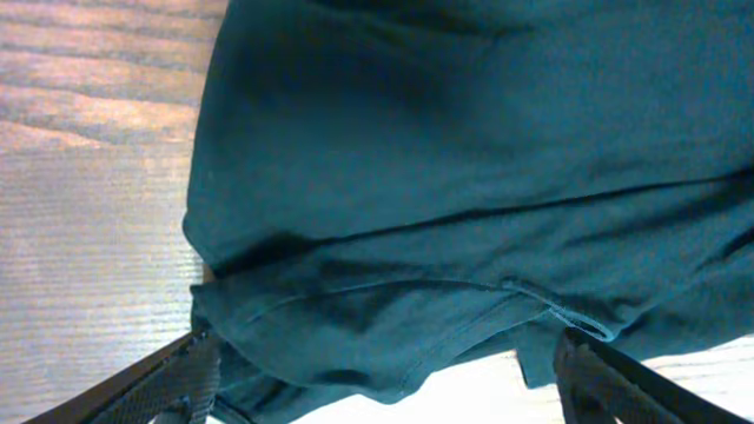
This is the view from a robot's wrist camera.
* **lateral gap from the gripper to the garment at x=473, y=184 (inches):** right: 1.9
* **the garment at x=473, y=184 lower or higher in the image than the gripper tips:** higher
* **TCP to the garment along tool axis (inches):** 4.4
